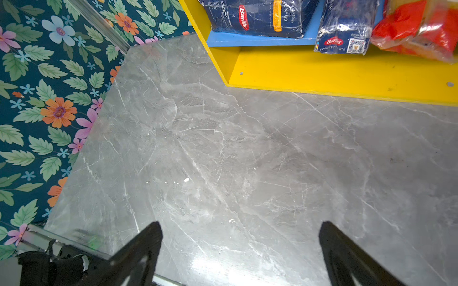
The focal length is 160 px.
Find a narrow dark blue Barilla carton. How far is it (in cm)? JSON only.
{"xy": [349, 16], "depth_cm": 20.1}
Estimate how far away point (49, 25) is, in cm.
55.8
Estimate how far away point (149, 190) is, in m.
0.428
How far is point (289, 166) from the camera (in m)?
0.341
